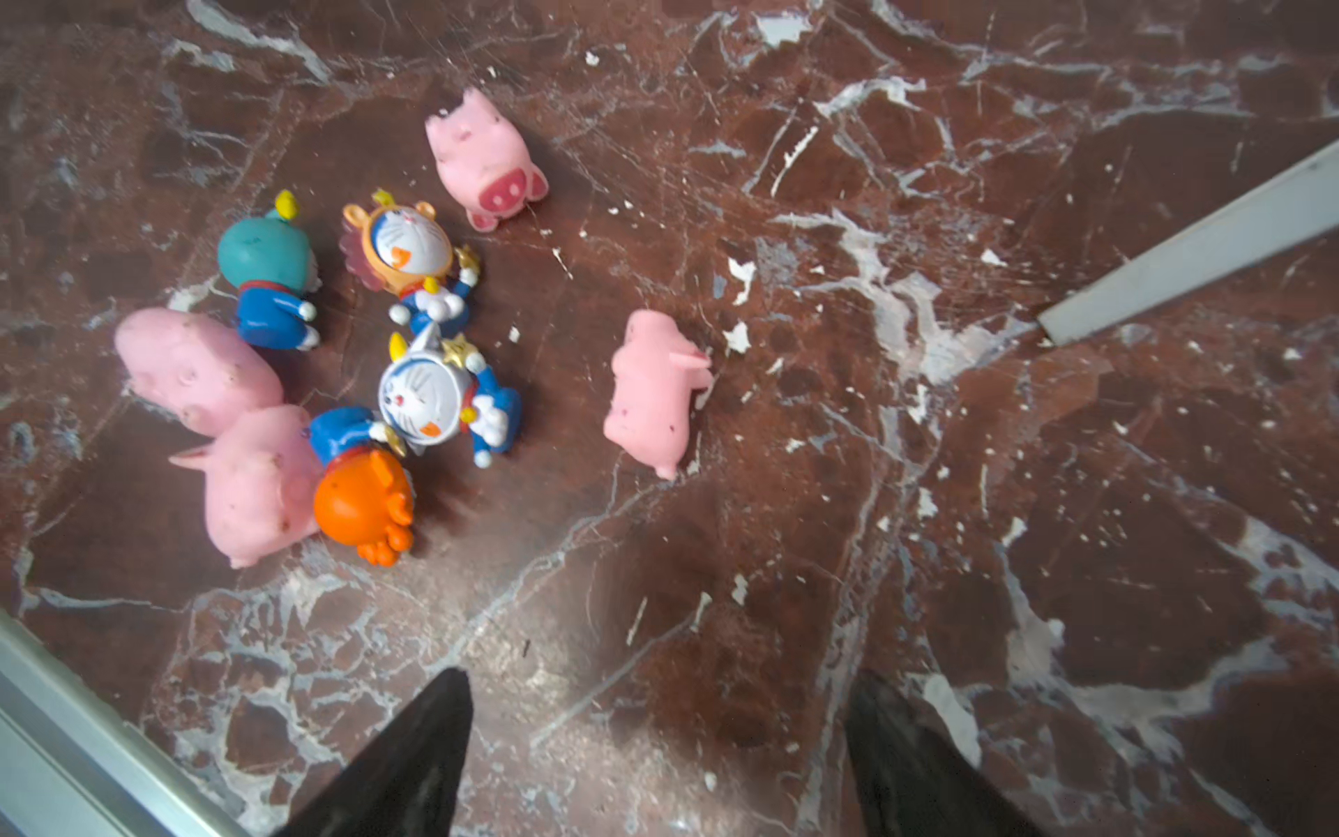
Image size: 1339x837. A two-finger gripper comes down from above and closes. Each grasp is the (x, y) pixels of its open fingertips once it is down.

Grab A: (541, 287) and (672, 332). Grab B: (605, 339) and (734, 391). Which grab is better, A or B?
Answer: B

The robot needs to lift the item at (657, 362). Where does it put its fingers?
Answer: [[587, 375], [729, 423]]

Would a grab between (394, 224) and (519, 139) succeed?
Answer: No

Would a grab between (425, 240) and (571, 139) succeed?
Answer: No

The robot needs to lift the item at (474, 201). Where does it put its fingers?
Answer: [[444, 216], [540, 145]]

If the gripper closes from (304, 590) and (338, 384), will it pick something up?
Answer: Yes

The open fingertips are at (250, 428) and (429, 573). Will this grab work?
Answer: No

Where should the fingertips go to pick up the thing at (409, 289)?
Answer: [[370, 336], [554, 472]]

